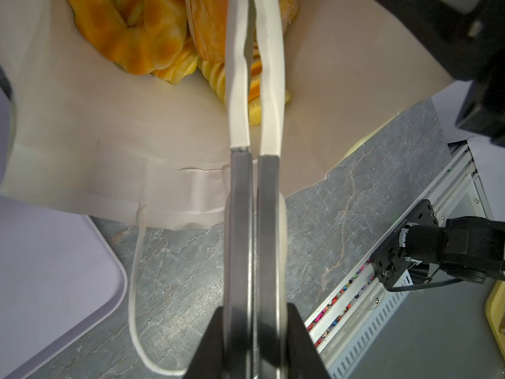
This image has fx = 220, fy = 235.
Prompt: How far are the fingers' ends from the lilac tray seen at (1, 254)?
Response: ~26.3 cm

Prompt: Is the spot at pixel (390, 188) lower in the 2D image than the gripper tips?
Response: no

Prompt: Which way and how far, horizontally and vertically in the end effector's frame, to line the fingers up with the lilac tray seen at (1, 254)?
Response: 23.5 cm to the left, 5.5 cm down

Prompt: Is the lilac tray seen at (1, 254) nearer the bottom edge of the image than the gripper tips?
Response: no

